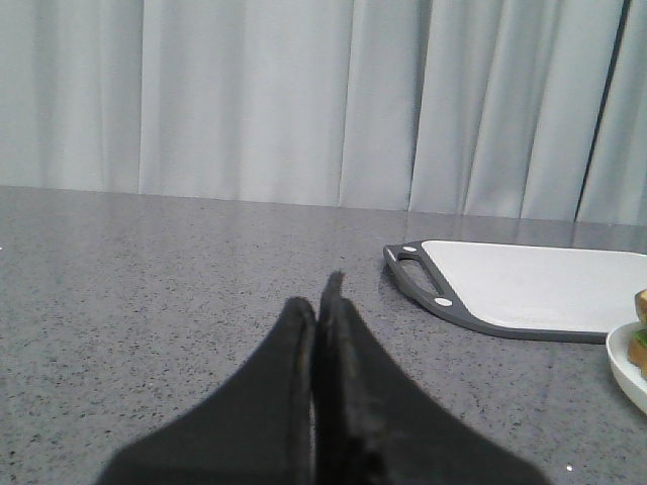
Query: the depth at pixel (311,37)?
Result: The depth of pixel (311,37) is 29.2 inches.
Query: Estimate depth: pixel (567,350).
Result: The distance between the lens and pixel (567,350) is 15.0 inches.
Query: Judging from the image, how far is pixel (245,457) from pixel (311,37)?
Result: From pixel (245,457) to pixel (311,37) it is 29.4 inches.
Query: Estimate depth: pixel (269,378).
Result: The picture puts pixel (269,378) at a depth of 3.2 inches.
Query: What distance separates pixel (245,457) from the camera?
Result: The estimated depth of pixel (245,457) from the camera is 2.3 inches.
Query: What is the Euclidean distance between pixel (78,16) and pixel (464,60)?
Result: The direct distance between pixel (78,16) and pixel (464,60) works out to 22.3 inches.
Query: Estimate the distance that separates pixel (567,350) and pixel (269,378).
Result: The vector from pixel (567,350) to pixel (269,378) has a length of 14.4 inches.
